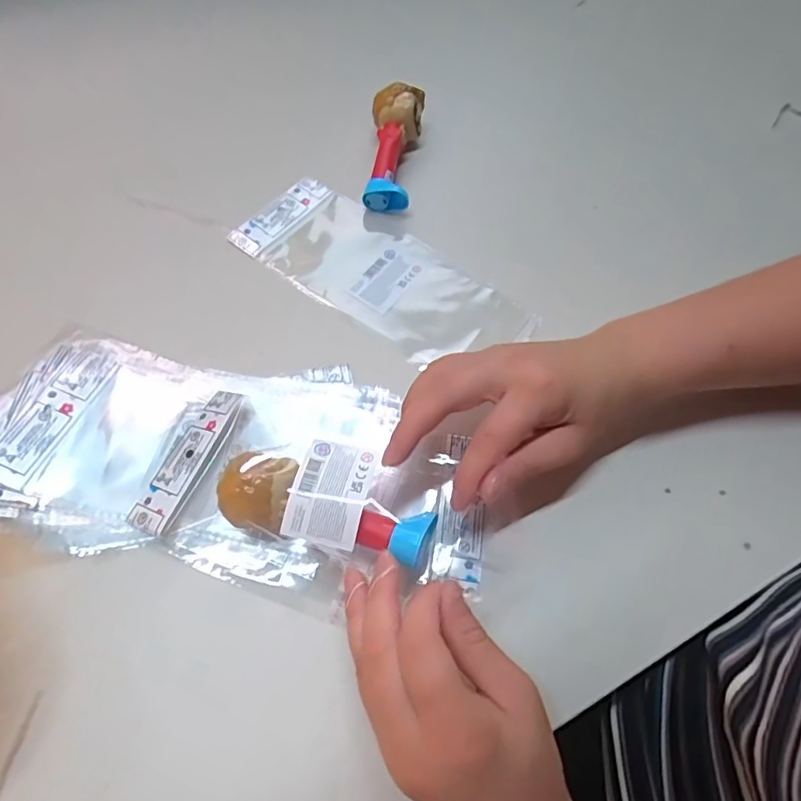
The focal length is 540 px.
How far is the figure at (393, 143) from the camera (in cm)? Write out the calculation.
Edge pixels: (401, 82), (384, 213)
True span ≈ 11.3 cm
Span in the image = sqrt((401 - 384)^2 + (213 - 82)^2) = 132 px
Depth = focal length * true span / span in the image = 540 * 11.3 / 132 = 46.2 cm
